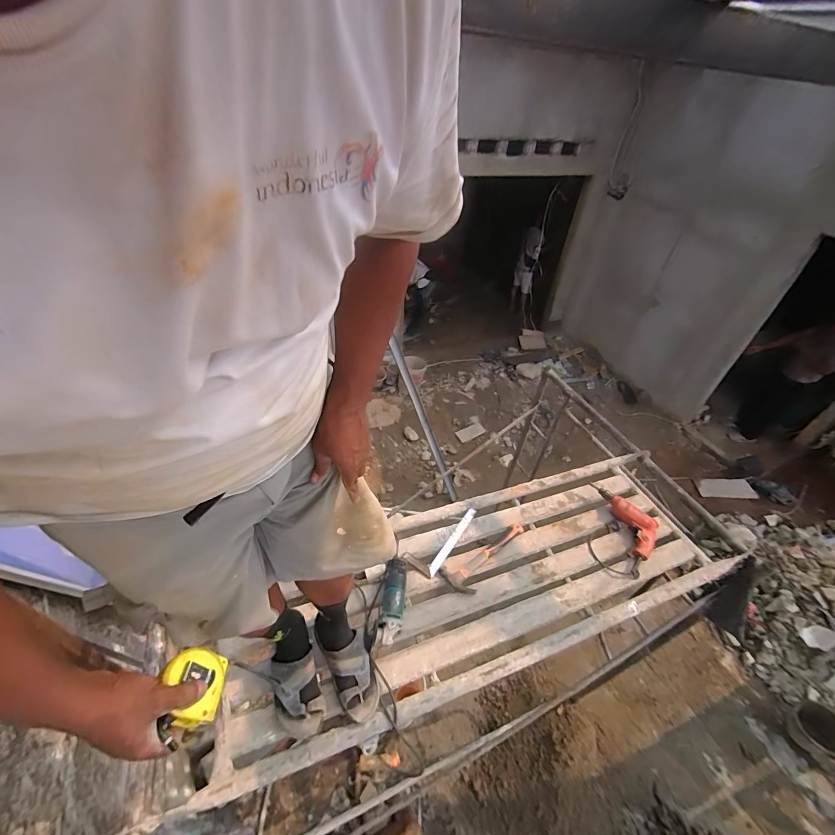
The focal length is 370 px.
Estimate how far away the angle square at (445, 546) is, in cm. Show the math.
Endpoints: (408, 562), (476, 511)
Real size ≈ 28.7 cm
Size in pixels = √((476 − 408)² + (562 − 511)²) = 85 px
Distance from the camera = focal length × real size ÷ size in pixels = 370 × 28.7 ÷ 85 = 124.9 cm
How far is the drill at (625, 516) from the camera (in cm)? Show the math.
Endpoints: (595, 484), (641, 561)
Real size ≈ 32.6 cm
Size in pixels = √((641 − 595)² + (561 − 484)²) = 90 px
Distance from the camera = focal length × real size ÷ size in pixels = 370 × 32.6 ÷ 90 = 134.0 cm
